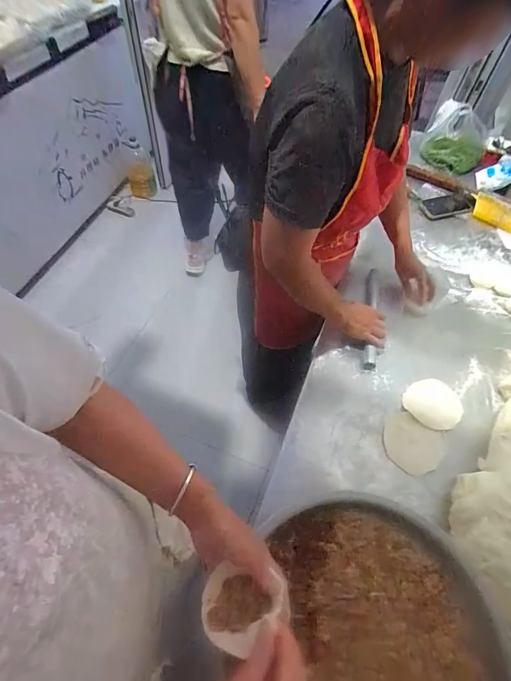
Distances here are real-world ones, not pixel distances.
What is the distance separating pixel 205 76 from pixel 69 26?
0.88 m

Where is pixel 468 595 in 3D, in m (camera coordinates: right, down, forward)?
(0.310, 0.370, 0.514)

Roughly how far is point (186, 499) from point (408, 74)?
720 millimetres

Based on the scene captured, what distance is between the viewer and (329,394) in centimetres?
75.5

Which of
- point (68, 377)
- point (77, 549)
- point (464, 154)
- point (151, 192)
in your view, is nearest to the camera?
point (77, 549)

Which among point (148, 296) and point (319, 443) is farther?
point (148, 296)

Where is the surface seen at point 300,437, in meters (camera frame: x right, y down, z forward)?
(0.092, 0.196, 0.718)

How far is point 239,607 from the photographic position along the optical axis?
41.1 centimetres

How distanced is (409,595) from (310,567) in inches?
5.66

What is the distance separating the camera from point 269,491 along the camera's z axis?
26.98 inches

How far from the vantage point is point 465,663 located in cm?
47.6

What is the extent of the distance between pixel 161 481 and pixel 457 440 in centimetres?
60.6

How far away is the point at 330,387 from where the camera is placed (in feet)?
2.51

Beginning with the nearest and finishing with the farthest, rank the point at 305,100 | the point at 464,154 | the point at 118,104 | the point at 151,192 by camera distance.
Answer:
1. the point at 305,100
2. the point at 464,154
3. the point at 118,104
4. the point at 151,192

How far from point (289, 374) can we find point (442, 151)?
92.6cm

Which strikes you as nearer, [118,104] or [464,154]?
[464,154]

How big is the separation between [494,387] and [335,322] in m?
0.39

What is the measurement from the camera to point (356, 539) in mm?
540

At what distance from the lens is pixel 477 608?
0.51m

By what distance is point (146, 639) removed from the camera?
1.352 ft

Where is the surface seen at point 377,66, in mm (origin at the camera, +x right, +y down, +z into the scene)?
(167, -375, 485)

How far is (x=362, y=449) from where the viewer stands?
70.4 cm

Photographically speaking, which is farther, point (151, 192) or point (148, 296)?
point (151, 192)
